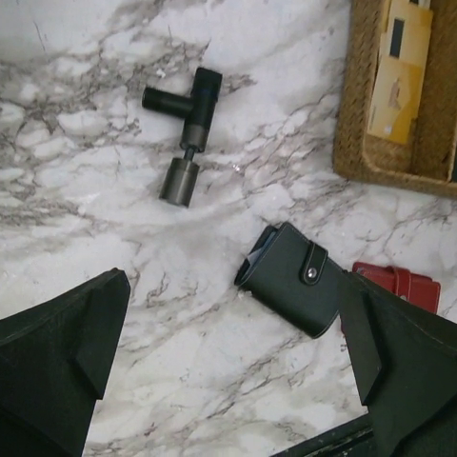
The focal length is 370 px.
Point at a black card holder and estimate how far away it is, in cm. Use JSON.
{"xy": [288, 273], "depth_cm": 36.4}
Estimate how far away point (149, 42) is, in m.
0.34
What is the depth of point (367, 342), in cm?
11.5
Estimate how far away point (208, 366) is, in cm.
36.6
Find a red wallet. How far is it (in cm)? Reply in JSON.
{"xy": [418, 289], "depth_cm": 40.4}
